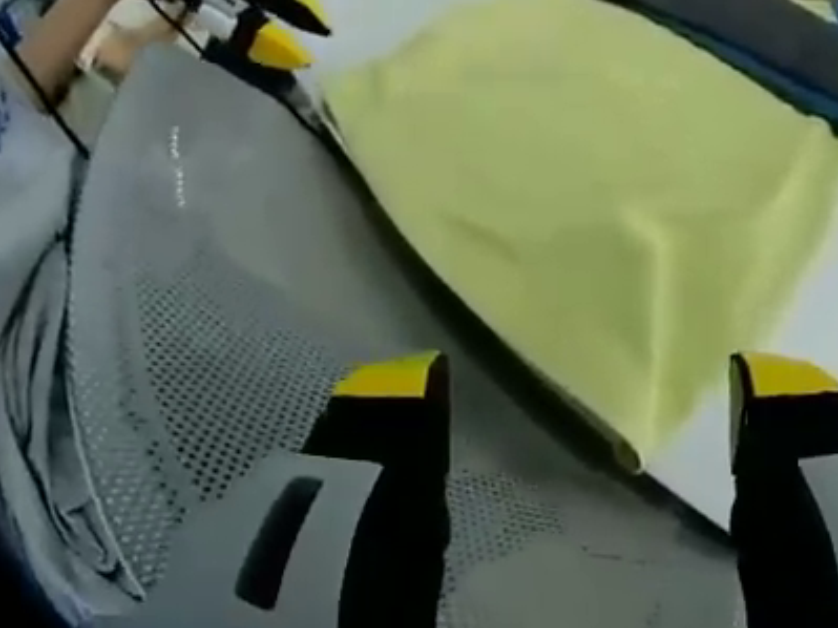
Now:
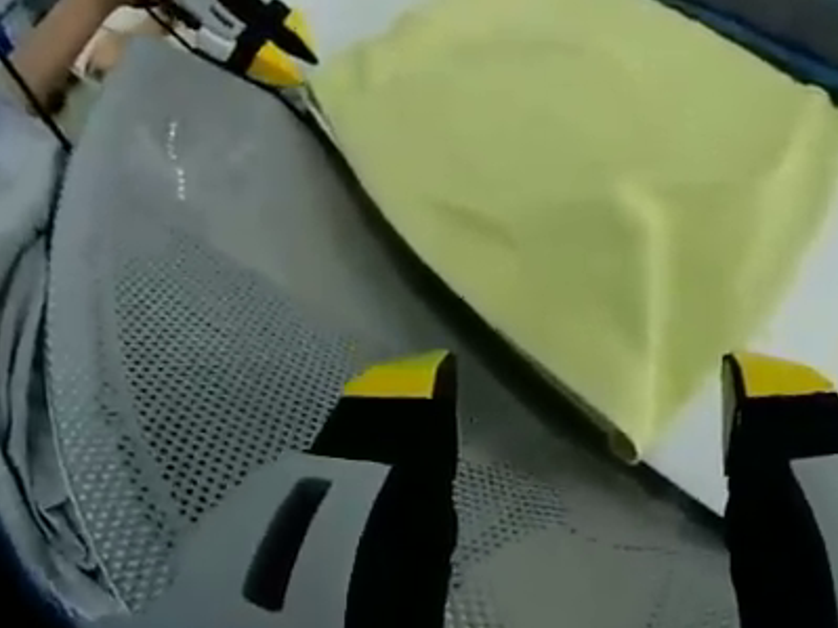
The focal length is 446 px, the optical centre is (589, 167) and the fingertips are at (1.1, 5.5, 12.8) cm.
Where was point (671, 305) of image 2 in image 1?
[673, 324]
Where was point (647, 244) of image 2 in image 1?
[652, 265]
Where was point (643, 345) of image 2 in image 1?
[647, 360]
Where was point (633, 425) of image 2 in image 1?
[637, 436]
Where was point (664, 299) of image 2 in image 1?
[667, 318]
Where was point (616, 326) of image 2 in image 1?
[621, 341]
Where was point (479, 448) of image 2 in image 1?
[485, 458]
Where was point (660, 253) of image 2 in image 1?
[664, 273]
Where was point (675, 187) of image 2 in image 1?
[678, 213]
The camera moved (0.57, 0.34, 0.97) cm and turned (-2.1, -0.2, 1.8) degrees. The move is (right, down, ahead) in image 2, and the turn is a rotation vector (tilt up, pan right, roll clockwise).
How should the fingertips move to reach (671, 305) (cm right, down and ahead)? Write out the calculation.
Match in image 1: (673, 324)
Lens distortion: small
Without the rotation = (673, 324) rotated by (2.1, 0.2, -1.8) degrees = (678, 303)
Disparity in x = 678 - 671 = 7 px, too small to triangulate
Depth by eye ≈ 18.6 cm
Right of the camera ≈ 3.6 cm
Down from the camera ≈ 6.0 cm
From the fingertips = (right, down, depth) - fingertips = (3.6, 6.0, 18.6) - (1.1, 5.5, 12.8) = (2.5, 0.5, 5.8) cm
Is that point where the fingertips would close? no
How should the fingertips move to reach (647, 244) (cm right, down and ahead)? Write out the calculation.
Match in image 1: (652, 265)
Lens distortion: small
Without the rotation = (652, 265) rotated by (2.1, 0.2, -1.8) degrees = (656, 246)
Disparity in x = 656 - 647 = 9 px, too small to triangulate
Depth by eye ≈ 20.4 cm
Right of the camera = (x - centre x) × depth / focal length = (647 - 589) × 20.4 / 446 = 2.7 cm
Down from the camera = (y - centre y) × depth / focal length = (244 - 167) × 20.4 / 446 = 3.5 cm
From the fingertips = (right, down, depth) - fingertips = (2.7, 3.5, 20.4) - (1.1, 5.5, 12.8) = (1.6, -2.0, 7.6) cm
Is that point where the fingertips would close? no
